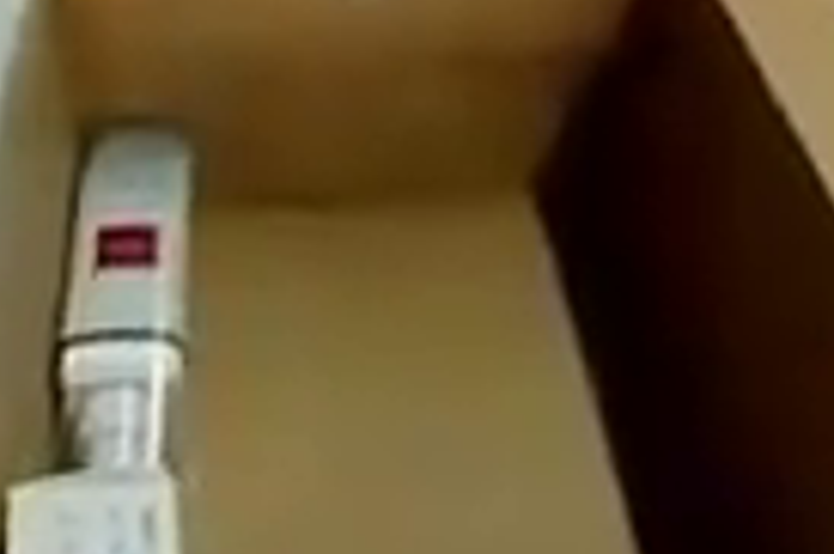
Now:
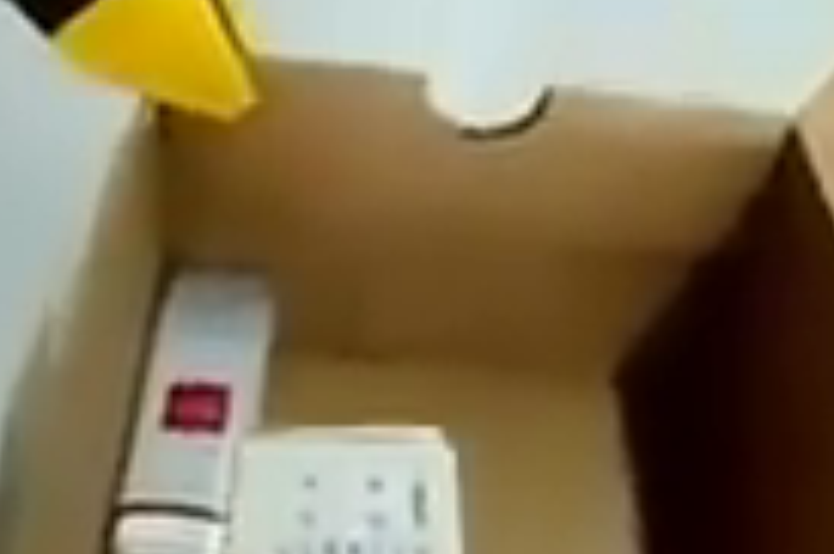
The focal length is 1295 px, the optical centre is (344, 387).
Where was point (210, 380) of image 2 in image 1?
[136, 221]
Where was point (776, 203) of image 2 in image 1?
out of view
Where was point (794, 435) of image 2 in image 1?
[703, 191]
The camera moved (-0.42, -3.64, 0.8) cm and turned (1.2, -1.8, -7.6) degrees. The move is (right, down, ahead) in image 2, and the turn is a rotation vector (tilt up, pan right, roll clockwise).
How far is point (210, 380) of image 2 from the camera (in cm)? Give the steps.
Same point in image 1: (136, 221)
Lens distortion: small
Corrected for the turn = (136, 221) rotated by (-1.2, 1.8, 7.6) degrees = (200, 226)
Parallax in y = 226 - 380 = -154 px
Pixels from centre = 226 - 387 = -161 px
Depth = (focal length × move down - pixels from centre × move ahead) / parallax = (1295 × (-3.64) - (-161) × 0.8) / (-154) = (-4713.8 - (-128.8)) / (-154) = -4585 / (-154) = 29.8 cm
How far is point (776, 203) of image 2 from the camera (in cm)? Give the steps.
Same point in image 1: out of view, so can't triangulate
Depth ≈ 29.1 cm
